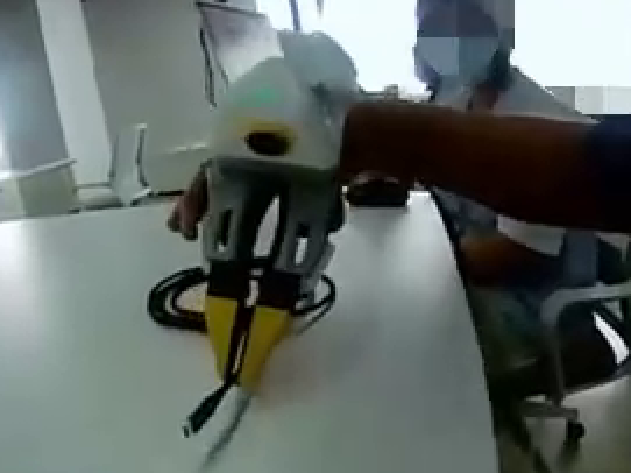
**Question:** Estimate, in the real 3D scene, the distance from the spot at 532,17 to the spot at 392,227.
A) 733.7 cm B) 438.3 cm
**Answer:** B)

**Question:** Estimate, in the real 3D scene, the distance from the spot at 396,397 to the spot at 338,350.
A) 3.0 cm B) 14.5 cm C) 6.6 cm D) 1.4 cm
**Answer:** C)

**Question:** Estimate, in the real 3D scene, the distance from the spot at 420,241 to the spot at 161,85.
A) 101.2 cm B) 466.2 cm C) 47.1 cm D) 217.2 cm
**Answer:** B)

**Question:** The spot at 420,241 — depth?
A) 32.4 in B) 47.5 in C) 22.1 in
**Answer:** C)

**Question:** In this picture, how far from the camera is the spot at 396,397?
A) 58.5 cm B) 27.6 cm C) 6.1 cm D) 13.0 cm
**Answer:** B)

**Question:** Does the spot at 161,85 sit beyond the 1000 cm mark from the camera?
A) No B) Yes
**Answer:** A)

